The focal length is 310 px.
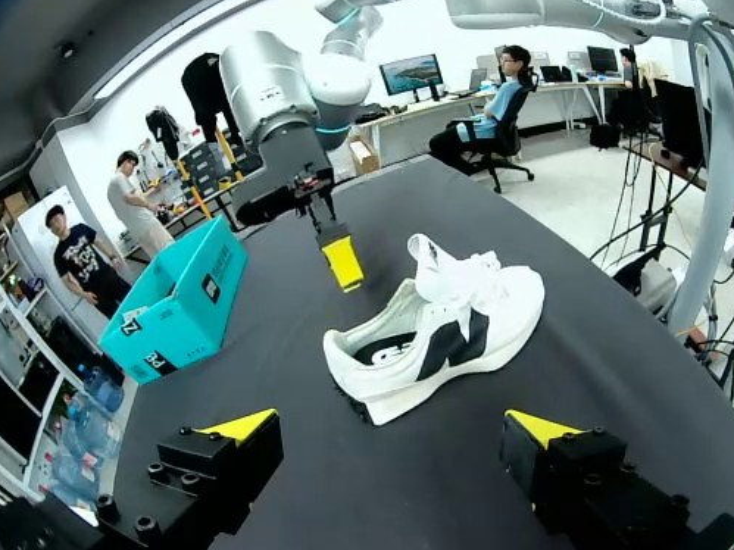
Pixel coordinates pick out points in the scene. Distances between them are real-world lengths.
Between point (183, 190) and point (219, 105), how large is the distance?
1.207 m

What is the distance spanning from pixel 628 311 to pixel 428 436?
32.1 centimetres

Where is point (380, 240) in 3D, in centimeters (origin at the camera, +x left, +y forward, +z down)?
(-2.9, 68.1, -7.6)

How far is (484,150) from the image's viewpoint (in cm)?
222.9

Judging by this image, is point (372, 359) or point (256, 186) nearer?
point (256, 186)

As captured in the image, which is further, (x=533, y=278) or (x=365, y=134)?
(x=365, y=134)

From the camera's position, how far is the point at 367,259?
0.635 metres

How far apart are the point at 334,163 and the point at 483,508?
3.420 metres

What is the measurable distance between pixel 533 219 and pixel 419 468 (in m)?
0.504

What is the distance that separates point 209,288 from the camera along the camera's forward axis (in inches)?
24.38

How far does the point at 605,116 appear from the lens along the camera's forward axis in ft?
8.805

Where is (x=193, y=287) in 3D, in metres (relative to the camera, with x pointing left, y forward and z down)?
(0.353, 0.561, 0.019)

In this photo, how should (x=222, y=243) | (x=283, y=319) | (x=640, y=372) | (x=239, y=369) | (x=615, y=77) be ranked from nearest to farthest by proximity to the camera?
(x=640, y=372) → (x=239, y=369) → (x=283, y=319) → (x=222, y=243) → (x=615, y=77)

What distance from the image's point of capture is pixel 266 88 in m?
0.294

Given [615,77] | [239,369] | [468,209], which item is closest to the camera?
[239,369]

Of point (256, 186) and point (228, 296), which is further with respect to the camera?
point (228, 296)

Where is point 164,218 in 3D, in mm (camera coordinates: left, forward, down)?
(2163, 2759, -636)

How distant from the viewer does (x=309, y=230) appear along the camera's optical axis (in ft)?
2.883

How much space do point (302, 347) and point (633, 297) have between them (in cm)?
52.2

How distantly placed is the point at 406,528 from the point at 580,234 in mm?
1923

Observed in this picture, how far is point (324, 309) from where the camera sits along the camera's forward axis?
551 millimetres

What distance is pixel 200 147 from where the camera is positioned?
2.451m

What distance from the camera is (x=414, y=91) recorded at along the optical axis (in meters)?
2.886
